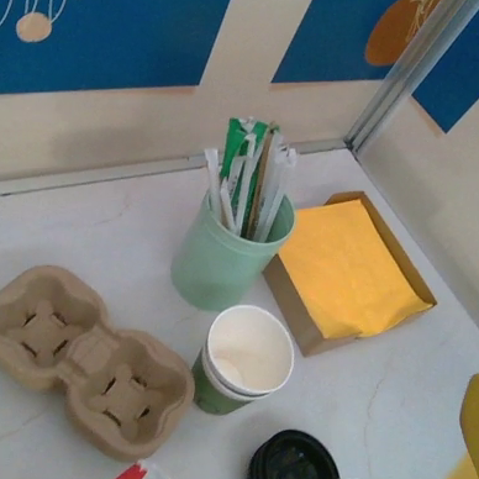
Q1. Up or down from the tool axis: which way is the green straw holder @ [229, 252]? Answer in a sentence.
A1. In gripper coordinates, pointing straight at the green straw holder @ [229, 252] requires the gripper to move down.

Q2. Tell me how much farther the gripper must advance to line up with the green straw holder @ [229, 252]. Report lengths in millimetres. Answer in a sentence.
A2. Counting only the direction the gripper points, the green straw holder @ [229, 252] is ahead of the jaw tips by 387 millimetres.

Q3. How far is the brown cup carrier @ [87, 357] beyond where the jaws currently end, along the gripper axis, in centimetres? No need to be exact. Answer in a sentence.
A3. To be level with the brown cup carrier @ [87, 357], the gripper must still advance 29 centimetres.

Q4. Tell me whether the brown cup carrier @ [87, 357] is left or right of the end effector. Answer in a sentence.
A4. Horizontally, the brown cup carrier @ [87, 357] is offset from the gripper to the left.

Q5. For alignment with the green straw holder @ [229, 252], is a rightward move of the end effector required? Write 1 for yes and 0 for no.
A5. 1

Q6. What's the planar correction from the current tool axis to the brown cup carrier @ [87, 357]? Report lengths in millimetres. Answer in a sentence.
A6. To center the brown cup carrier @ [87, 357] on the tool axis, the gripper moves 120 millimetres left and 243 millimetres down.

